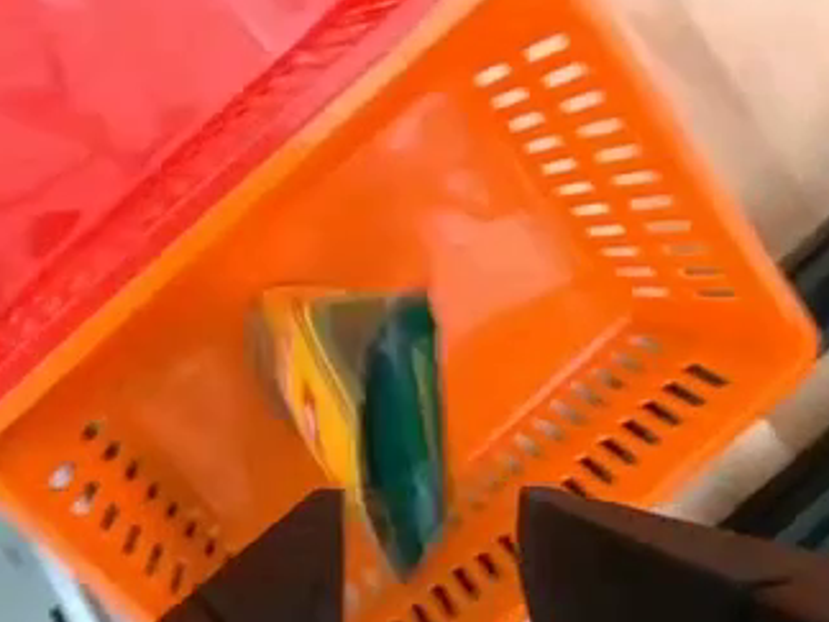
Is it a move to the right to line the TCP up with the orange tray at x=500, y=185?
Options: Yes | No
Yes
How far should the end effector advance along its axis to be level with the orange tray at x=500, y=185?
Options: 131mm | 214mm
131mm
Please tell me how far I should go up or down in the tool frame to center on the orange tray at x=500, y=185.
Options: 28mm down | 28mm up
28mm up
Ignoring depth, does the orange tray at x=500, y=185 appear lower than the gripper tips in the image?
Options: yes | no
no
